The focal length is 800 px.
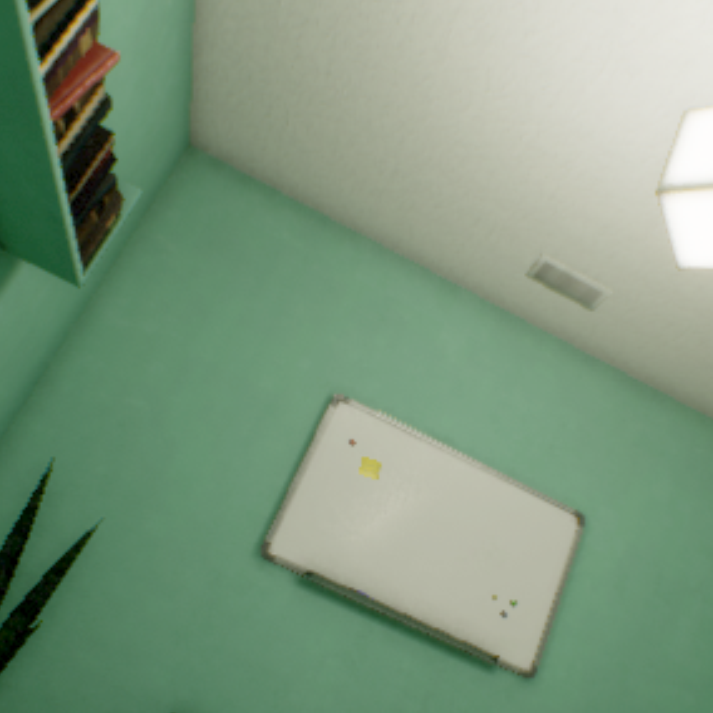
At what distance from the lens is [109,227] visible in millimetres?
2003

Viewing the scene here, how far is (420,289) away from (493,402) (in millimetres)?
501

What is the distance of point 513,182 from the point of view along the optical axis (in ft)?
8.31

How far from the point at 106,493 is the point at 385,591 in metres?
0.93

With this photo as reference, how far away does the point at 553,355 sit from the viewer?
3053 mm

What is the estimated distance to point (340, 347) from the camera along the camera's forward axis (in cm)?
287

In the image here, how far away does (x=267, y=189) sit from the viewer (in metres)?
3.07

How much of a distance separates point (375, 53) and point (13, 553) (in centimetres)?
166

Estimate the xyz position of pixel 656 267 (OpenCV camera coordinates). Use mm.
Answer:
(957, -266, 2561)

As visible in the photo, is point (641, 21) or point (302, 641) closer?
point (641, 21)

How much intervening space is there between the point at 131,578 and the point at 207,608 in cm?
24

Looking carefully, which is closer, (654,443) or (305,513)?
(305,513)

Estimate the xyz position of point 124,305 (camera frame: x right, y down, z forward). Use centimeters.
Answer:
(-76, -15, 277)

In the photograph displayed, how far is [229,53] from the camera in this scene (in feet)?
8.58

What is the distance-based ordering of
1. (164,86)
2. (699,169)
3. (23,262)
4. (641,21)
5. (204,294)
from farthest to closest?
(204,294), (164,86), (23,262), (641,21), (699,169)

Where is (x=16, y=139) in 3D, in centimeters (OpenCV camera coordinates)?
(-59, -37, 153)

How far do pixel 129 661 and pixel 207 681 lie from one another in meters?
0.23

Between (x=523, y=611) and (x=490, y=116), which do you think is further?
(x=523, y=611)

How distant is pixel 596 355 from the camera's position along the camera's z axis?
121 inches

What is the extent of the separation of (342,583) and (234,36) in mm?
1678

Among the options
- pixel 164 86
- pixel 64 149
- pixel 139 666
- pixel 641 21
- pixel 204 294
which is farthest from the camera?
pixel 204 294

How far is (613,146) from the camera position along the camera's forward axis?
89.2 inches

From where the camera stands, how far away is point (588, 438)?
2.94 m
